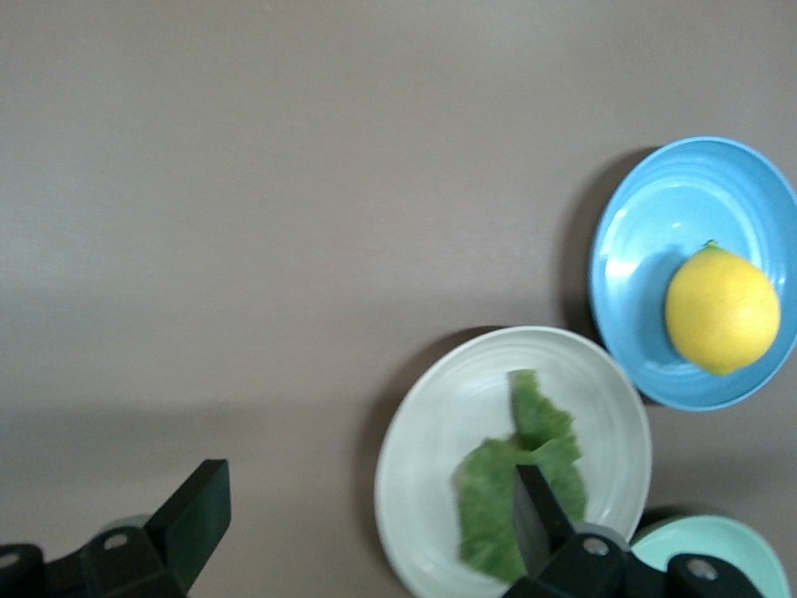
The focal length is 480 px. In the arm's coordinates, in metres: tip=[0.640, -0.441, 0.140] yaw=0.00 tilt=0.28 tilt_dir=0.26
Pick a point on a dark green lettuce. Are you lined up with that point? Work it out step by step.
Dark green lettuce: pixel (488, 505)
Going straight down, the gripper lands at: (325, 400)
Error right in the picture ≈ 0.105 m
Error up in the picture ≈ -0.076 m
Picture right, in the arm's axes = (cos(yaw), sin(yaw)) = (cos(0.00), sin(0.00)) = (1.000, 0.000)
Picture up, in the arm's axes = (-sin(yaw), cos(yaw)) = (0.000, 1.000)
Move = error right × picture right + error up × picture up = 0.105 × (1.000, 0.000) + (-0.076) × (0.000, 1.000) = (0.105, -0.076) m
Goal = tip + move = (0.640, -0.441) + (0.105, -0.076) = (0.745, -0.517) m
Distance to move = √(0.105² + (-0.076)²) = 0.130 m
Lined up (within 0.02 m)? 0.130 ≥ 0.02, so no
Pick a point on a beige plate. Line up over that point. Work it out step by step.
Beige plate: pixel (436, 449)
Going straight down, the gripper lands at: (325, 400)
Error right in the picture ≈ 0.071 m
Error up in the picture ≈ -0.037 m
Picture right, in the arm's axes = (cos(yaw), sin(yaw)) = (cos(0.00), sin(0.00)) = (1.000, 0.000)
Picture up, in the arm's axes = (-sin(yaw), cos(yaw)) = (0.000, 1.000)
Move = error right × picture right + error up × picture up = 0.071 × (1.000, 0.000) + (-0.037) × (0.000, 1.000) = (0.071, -0.037) m
Goal = tip + move = (0.640, -0.441) + (0.071, -0.037) = (0.711, -0.478) m
Distance to move = √(0.071² + (-0.037)²) = 0.080 m
Already lined up (within 0.02 m)? 0.080 ≥ 0.02, so no
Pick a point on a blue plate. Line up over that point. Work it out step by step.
Blue plate: pixel (635, 249)
Going straight down, the gripper lands at: (325, 400)
Error right in the picture ≈ 0.227 m
Error up in the picture ≈ 0.095 m
Picture right, in the arm's axes = (cos(yaw), sin(yaw)) = (cos(0.00), sin(0.00)) = (1.000, 0.000)
Picture up, in the arm's axes = (-sin(yaw), cos(yaw)) = (0.000, 1.000)
Move = error right × picture right + error up × picture up = 0.227 × (1.000, 0.000) + 0.095 × (0.000, 1.000) = (0.227, 0.095) m
Goal = tip + move = (0.640, -0.441) + (0.227, 0.095) = (0.867, -0.346) m
Distance to move = √(0.227² + 0.095²) = 0.246 m
Already lined up (within 0.02 m)? 0.246 ≥ 0.02, so no
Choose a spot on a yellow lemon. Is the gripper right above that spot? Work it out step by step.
Yellow lemon: pixel (722, 309)
Going straight down, the gripper lands at: (325, 400)
Error right in the picture ≈ 0.250 m
Error up in the picture ≈ 0.052 m
Picture right, in the arm's axes = (cos(yaw), sin(yaw)) = (cos(0.00), sin(0.00)) = (1.000, 0.000)
Picture up, in the arm's axes = (-sin(yaw), cos(yaw)) = (0.000, 1.000)
Move = error right × picture right + error up × picture up = 0.250 × (1.000, 0.000) + 0.052 × (0.000, 1.000) = (0.250, 0.052) m
Goal = tip + move = (0.640, -0.441) + (0.250, 0.052) = (0.890, -0.389) m
Distance to move = √(0.250² + 0.052²) = 0.255 m
Lined up (within 0.02 m)? 0.255 ≥ 0.02, so no
